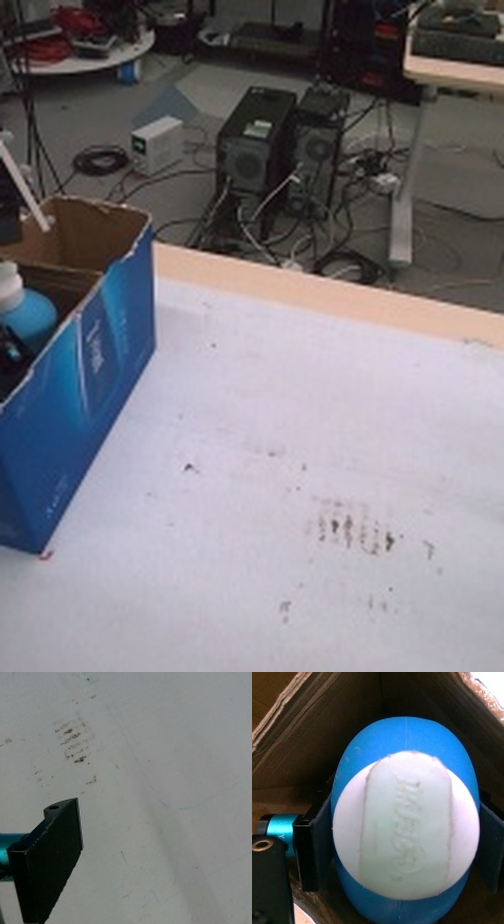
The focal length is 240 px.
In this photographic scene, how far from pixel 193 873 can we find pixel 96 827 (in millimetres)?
117

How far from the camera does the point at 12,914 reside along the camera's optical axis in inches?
10.14

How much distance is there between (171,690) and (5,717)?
0.228 metres

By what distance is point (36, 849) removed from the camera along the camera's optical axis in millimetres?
70

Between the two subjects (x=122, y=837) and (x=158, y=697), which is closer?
(x=122, y=837)

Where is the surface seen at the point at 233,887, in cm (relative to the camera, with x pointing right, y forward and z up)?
(11.0, 23.3, -9.2)

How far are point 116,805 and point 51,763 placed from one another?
10.0 cm

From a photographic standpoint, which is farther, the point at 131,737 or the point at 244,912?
the point at 131,737

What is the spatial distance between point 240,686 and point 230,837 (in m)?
0.204

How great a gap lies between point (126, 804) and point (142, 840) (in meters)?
0.045

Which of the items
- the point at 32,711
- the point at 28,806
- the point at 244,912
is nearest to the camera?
the point at 244,912

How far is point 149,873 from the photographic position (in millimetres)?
249

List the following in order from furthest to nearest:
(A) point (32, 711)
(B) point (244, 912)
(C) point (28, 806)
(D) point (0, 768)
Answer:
(A) point (32, 711)
(D) point (0, 768)
(C) point (28, 806)
(B) point (244, 912)

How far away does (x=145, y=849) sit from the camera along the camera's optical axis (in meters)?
0.257

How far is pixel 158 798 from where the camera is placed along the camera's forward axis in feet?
0.892

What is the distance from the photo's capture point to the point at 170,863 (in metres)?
0.249

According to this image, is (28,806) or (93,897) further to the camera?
(28,806)

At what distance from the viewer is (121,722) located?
309 millimetres

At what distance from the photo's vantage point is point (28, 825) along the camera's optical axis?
284 millimetres

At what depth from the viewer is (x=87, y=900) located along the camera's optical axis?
9.84 inches

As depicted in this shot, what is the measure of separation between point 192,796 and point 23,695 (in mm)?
271

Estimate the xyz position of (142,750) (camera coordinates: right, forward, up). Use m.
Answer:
(0.021, 0.292, 0.058)

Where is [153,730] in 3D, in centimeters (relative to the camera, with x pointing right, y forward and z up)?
(3.5, 29.9, 8.6)
